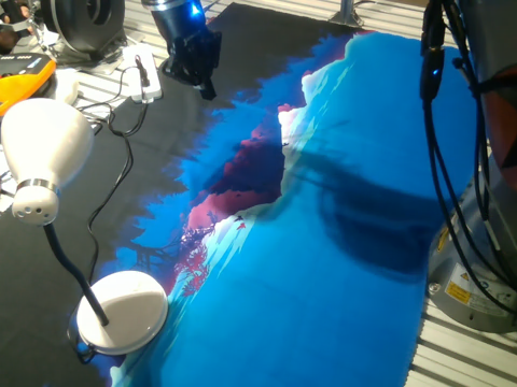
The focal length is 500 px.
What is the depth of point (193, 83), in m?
0.78
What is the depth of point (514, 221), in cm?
65.3
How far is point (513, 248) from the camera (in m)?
0.65
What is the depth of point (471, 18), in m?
0.50
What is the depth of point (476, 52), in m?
0.51
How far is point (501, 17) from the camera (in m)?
0.47
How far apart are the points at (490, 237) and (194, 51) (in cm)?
50.5
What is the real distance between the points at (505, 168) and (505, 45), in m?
0.12
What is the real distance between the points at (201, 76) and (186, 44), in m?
0.06
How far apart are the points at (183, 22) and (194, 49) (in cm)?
5.4
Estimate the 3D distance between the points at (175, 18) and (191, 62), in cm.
8.0
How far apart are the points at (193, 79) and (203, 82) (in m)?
0.02
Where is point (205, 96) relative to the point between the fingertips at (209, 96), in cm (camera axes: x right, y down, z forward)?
-0.5, 0.4, -1.9
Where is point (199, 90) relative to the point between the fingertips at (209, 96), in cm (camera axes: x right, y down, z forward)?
-1.3, -0.4, -2.3
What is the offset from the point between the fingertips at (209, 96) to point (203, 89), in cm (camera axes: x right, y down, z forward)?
-0.7, -0.5, -2.7
